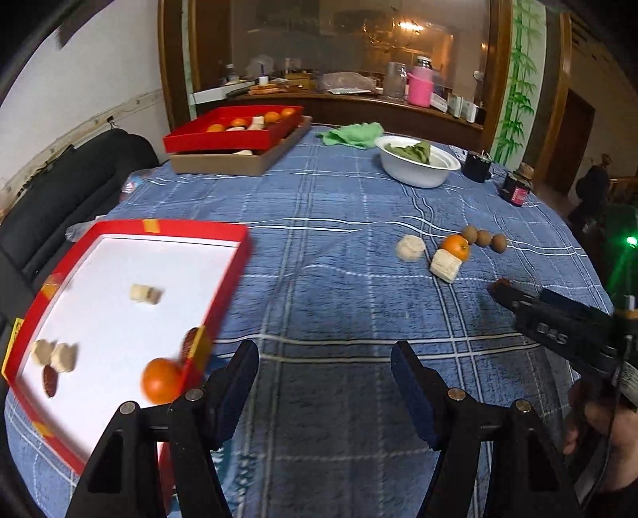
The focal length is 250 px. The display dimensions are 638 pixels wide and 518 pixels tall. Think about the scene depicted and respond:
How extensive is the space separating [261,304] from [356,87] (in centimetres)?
97.3

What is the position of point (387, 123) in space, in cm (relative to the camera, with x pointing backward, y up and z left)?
(-66.6, 52.3, -22.0)

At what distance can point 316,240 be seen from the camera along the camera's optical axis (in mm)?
259

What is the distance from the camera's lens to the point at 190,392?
7.2cm

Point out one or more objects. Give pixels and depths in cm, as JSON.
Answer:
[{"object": "red tray", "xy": [235, 254], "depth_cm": 20.5}, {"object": "orange", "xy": [162, 380], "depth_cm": 12.2}]

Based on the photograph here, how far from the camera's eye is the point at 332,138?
0.472 m

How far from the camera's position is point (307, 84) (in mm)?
729

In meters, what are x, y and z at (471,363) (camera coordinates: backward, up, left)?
(-0.166, -0.067, -0.123)

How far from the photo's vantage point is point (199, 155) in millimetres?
350

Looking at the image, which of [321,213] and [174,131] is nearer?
[321,213]

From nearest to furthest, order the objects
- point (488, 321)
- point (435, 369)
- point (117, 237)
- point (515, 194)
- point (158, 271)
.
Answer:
point (435, 369), point (488, 321), point (158, 271), point (117, 237), point (515, 194)

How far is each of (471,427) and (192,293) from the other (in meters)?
0.220

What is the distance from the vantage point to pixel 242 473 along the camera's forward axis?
0.114m

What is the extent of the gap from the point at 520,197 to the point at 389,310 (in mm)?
421

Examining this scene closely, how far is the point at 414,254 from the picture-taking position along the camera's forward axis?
23.2cm

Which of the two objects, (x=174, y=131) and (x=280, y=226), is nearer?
(x=280, y=226)

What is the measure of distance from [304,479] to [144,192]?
0.478 m

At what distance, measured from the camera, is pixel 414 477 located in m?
0.112
